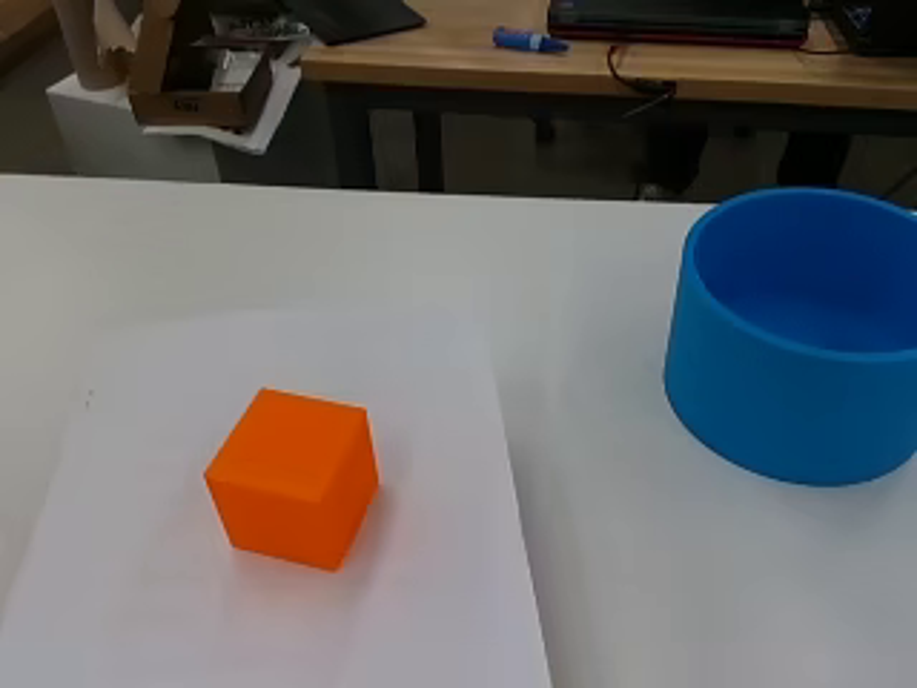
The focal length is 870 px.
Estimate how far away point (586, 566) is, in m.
0.485
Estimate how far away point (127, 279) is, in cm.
69.1
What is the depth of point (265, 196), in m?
0.774
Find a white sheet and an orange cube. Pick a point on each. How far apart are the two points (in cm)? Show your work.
White sheet: at (270, 571), depth ≈ 37.4 cm
Orange cube: at (296, 477), depth ≈ 35.1 cm
Offset in the image plane ≈ 4.7 cm
Depth offset = 37.4 − 35.1 = 2.3 cm
Distance = √(offset in the image plane² + depth offset²) = √(4.7² + 2.3²) = 5.2 cm
